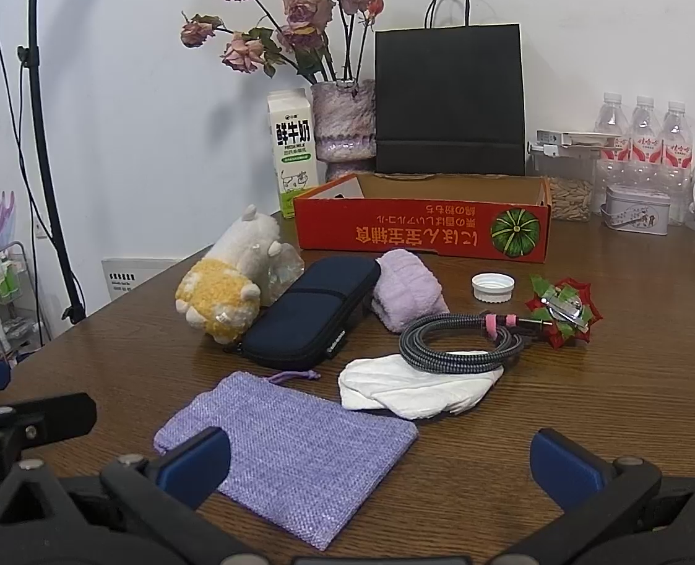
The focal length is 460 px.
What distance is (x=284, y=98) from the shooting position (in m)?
0.769

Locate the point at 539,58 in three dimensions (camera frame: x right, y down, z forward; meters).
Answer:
(0.332, -0.410, 0.703)

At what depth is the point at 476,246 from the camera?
52.8cm

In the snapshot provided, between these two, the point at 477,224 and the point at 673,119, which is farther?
the point at 673,119

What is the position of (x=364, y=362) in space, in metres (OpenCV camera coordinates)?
(0.012, 0.056, 0.322)

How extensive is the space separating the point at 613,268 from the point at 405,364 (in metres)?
0.329

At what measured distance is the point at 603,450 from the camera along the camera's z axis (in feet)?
0.725

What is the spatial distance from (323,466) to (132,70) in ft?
3.886

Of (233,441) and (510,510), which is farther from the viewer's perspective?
(233,441)

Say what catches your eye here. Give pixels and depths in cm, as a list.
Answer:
- light stand [41, 125]: 73.7 cm
- white cap [494, 287]: 41.1 cm
- purple woven pouch [288, 453]: 24.9 cm
- lilac towel roll [409, 289]: 37.8 cm
- yellow-and-white plush alpaca [233, 280]: 35.1 cm
- navy zip case [307, 310]: 35.8 cm

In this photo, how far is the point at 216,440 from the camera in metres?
0.117

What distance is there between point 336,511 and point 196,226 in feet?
3.395

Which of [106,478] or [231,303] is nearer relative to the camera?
[106,478]

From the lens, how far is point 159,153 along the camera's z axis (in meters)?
1.093

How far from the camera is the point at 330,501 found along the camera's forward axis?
8.28 inches

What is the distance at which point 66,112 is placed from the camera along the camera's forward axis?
1182mm

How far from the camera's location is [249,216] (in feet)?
1.323

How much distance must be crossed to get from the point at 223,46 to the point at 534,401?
0.984 meters
